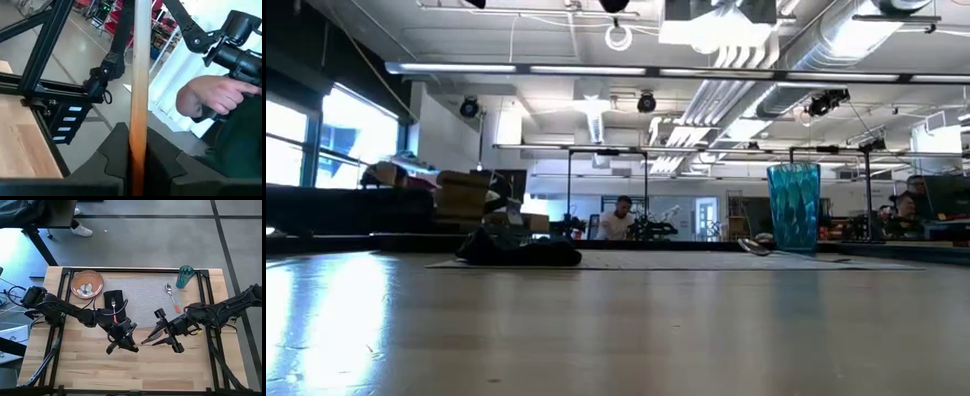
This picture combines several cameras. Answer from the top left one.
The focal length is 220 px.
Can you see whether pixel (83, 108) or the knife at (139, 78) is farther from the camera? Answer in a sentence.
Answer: Of pixel (83, 108) and the knife at (139, 78), the more remote from the camera is pixel (83, 108).
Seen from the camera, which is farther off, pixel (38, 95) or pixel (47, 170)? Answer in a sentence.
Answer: Comparing pixel (38, 95) with pixel (47, 170), the object at greater depth is pixel (38, 95).
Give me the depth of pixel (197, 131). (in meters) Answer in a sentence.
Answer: The range from the camera to pixel (197, 131) is 3.624 m.
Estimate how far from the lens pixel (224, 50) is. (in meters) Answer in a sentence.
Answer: The range from the camera to pixel (224, 50) is 0.547 m.
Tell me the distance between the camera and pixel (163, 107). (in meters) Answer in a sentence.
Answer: The distance between the camera and pixel (163, 107) comes out to 3.842 m.
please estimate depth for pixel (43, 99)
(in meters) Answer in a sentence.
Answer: The photo places pixel (43, 99) at a depth of 0.615 m.
